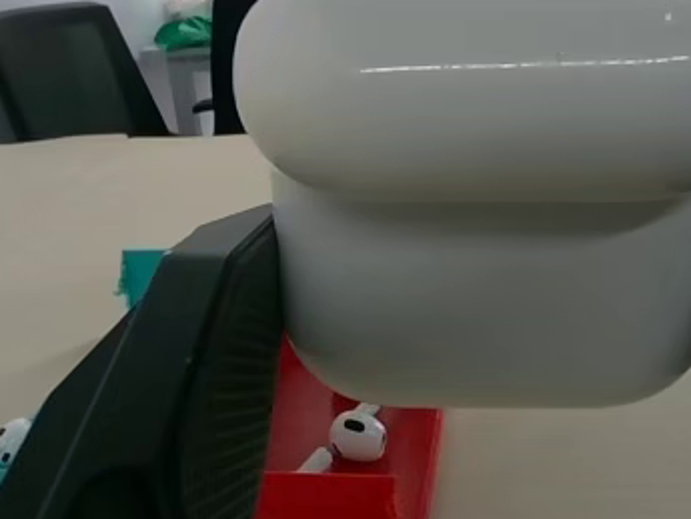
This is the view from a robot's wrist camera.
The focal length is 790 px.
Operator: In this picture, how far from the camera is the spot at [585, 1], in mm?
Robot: Looks like 74 millimeters.
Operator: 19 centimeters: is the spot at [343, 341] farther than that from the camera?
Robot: nope
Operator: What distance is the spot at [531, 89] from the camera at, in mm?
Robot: 72 millimeters.
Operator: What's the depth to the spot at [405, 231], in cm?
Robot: It's roughly 8.5 centimeters from the lens.
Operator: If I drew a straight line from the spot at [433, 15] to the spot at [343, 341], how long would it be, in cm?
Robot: Approximately 3.8 centimeters.
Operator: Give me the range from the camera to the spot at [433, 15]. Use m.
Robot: It's 0.076 meters away.
